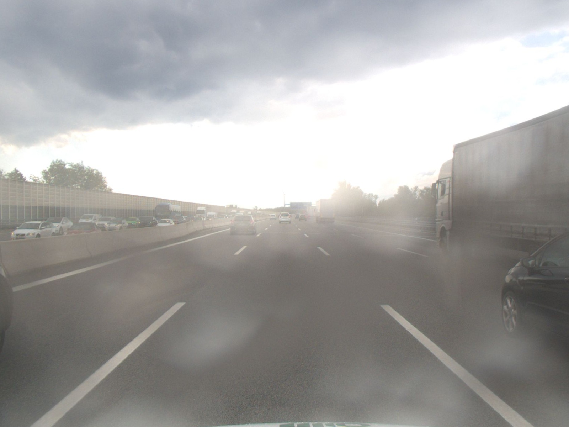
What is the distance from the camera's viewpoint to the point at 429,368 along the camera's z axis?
5.78 metres

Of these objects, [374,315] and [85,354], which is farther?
[374,315]

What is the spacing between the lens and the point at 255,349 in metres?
6.59

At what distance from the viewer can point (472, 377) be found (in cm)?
559

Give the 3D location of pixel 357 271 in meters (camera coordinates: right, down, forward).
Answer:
(2.00, 1.53, 15.79)

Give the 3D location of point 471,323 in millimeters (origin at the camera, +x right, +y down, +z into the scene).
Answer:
(2769, 1551, 8465)

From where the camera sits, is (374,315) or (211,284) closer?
(374,315)

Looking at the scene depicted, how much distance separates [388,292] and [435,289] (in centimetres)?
117

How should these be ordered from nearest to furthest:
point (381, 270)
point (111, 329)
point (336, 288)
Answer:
point (111, 329), point (336, 288), point (381, 270)

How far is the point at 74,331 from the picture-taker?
7.76 m

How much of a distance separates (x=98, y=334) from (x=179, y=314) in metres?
1.72

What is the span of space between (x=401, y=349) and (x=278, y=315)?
9.04 ft

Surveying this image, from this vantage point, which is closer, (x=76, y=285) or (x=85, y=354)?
(x=85, y=354)

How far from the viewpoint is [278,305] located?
388 inches

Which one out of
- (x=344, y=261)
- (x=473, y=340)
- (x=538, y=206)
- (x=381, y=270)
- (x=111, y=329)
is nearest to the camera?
(x=473, y=340)

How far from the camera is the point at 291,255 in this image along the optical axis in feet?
72.5

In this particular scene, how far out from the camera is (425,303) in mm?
10255

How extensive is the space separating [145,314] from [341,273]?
7313mm

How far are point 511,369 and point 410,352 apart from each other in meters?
1.21

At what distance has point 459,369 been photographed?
19.1 ft

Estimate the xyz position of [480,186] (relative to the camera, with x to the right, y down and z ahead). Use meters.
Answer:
(6.46, -0.84, 18.85)

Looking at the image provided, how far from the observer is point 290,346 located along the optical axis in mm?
6862

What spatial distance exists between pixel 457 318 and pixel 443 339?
1.67m
